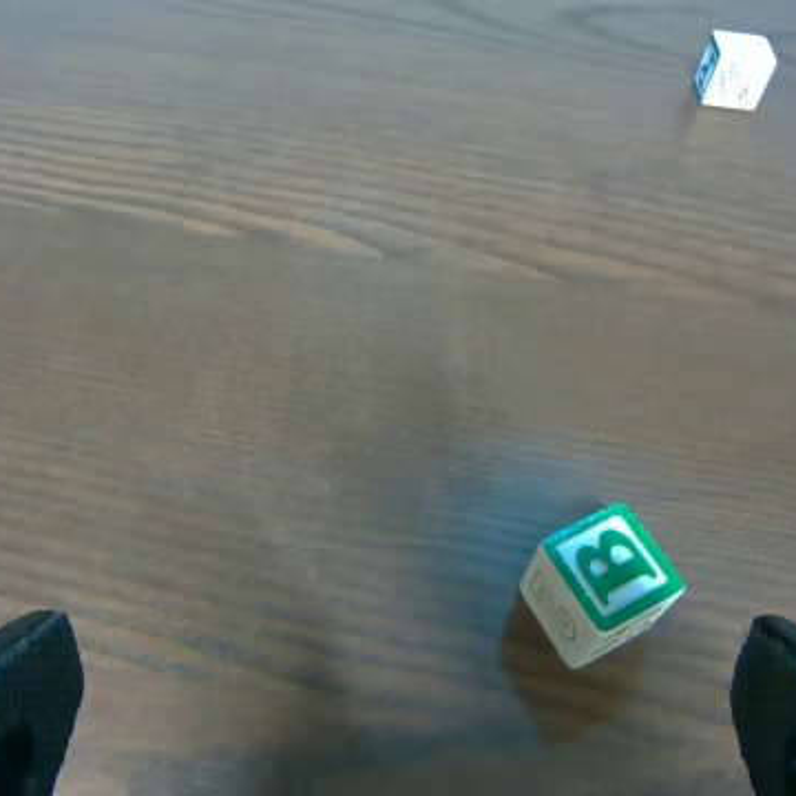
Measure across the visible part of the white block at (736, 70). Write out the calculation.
True size ≈ 3.8 cm
Endpoints: (698, 65), (771, 75)
Size in pixels = √((771 − 698)² + (75 − 65)²) = 74 px
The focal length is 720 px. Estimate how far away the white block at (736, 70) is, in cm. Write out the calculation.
Distance from the camera = focal length × true size / size in pixels = 720 × 3.8 / 74 = 37.0 cm
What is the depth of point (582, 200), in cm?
33.8
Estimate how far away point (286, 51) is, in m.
0.40
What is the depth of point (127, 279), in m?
0.28
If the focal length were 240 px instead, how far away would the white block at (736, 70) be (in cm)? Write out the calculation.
Distance from the camera = focal length × true size / size in pixels = 240 × 3.8 / 74 = 12.3 cm
